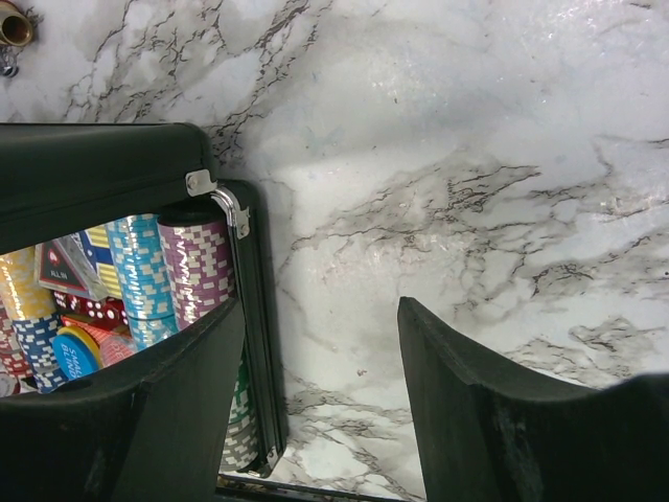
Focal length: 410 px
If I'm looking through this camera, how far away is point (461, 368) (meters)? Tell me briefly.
It's about 0.082 meters away.

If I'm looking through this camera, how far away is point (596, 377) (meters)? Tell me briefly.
It's about 0.198 meters away.

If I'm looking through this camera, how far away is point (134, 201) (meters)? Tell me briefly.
It's about 0.151 meters away.

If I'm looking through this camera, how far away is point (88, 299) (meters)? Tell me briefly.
It's about 0.304 meters away.

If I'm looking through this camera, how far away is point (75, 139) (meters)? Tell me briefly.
It's about 0.136 meters away.

